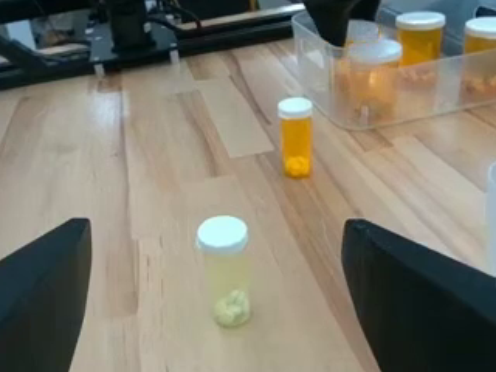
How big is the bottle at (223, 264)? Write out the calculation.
Real span: about 6.6 cm
Endpoints: (221, 216), (226, 326)
Span in pixels = sqrt((226 - 221)^2 + (326 - 216)^2) = 110 px
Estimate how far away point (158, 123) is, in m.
0.557
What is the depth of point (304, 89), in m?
0.565
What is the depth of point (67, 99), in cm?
65.9
